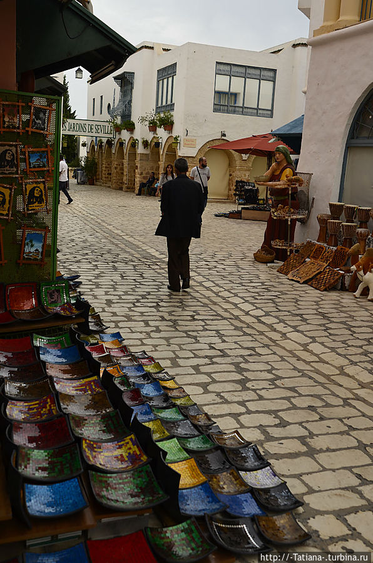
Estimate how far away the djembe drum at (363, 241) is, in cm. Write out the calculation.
Edge pixels: (362, 228), (363, 254)
True span: about 39.8 cm
Span in the image = sqrt((363 - 362)^2 + (254 - 228)^2) = 26 px
Focal length: about 540 px
Distance from the camera = focal length * true span / span in the image = 540 * 39.8 / 26 = 826.6 cm
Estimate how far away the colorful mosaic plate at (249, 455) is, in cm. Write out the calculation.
Edge pixels: (224, 449), (269, 464)
True span: about 28.0 cm
Span in the image = sqrt((269 - 224)^2 + (464 - 449)^2) = 47 px
Distance from the camera = focal length * true span / span in the image = 540 * 28.0 / 47 = 321.7 cm
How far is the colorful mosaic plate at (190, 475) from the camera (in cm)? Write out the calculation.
Edge pixels: (181, 460), (194, 487)
True span: about 14.7 cm
Span in the image = sqrt((194 - 181)^2 + (487 - 460)^2) = 30 px
Distance from the camera = focal length * true span / span in the image = 540 * 14.7 / 30 = 264.6 cm
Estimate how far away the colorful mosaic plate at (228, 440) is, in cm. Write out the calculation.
Edge pixels: (210, 434), (251, 443)
True span: about 26.2 cm
Span in the image = sqrt((251 - 210)^2 + (443 - 434)^2) = 42 px
Distance from the camera = focal length * true span / span in the image = 540 * 26.2 / 42 = 336.9 cm
